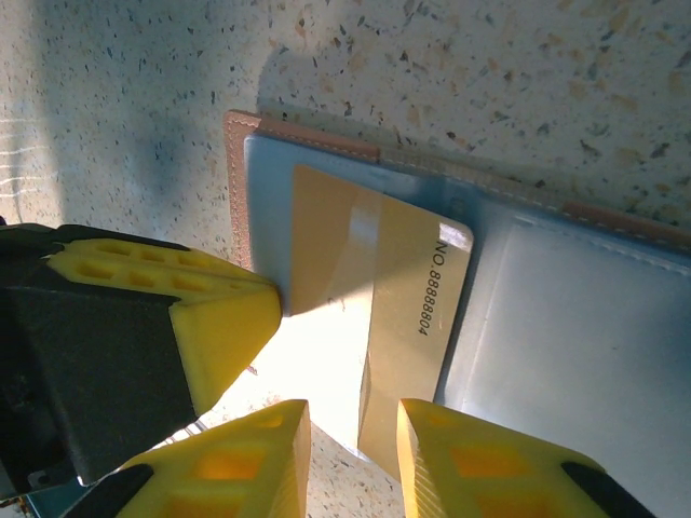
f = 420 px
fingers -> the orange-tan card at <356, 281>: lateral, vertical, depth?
1 mm right, 16 mm up and 34 mm forward, relative to the hand.
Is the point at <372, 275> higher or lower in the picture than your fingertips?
The point at <372, 275> is higher in the picture.
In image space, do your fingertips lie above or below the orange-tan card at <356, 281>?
In the photo, the fingertips are below the orange-tan card at <356, 281>.
